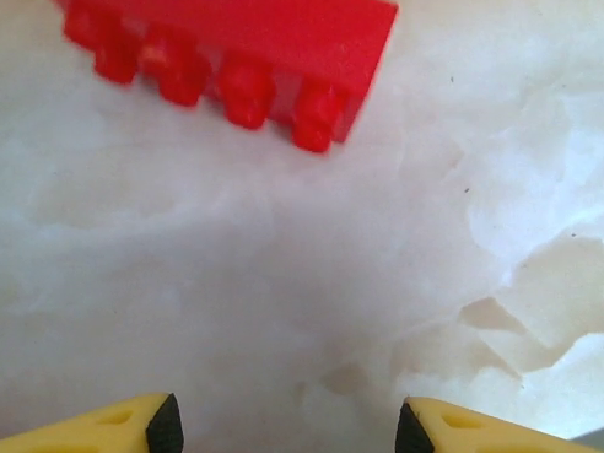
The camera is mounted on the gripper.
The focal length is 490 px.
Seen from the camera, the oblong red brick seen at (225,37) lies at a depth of 9 cm.
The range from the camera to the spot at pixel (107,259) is 11 cm.
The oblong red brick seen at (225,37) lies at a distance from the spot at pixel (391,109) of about 5 cm.
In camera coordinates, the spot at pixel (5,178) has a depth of 11 cm.
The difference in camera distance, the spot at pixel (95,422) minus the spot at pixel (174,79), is -3 cm.
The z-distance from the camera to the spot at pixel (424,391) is 11 cm.
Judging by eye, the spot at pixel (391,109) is 12 cm from the camera.
